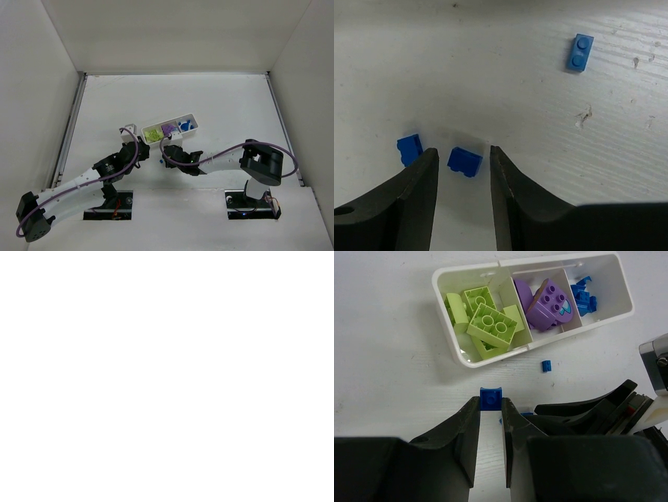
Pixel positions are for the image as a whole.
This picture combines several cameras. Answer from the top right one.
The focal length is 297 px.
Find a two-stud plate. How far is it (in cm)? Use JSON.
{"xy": [579, 53], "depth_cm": 13.5}
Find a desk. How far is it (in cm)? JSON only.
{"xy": [532, 106], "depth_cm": 15.0}
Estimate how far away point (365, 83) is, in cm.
17.1
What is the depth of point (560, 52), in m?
0.14
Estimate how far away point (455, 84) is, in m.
0.16
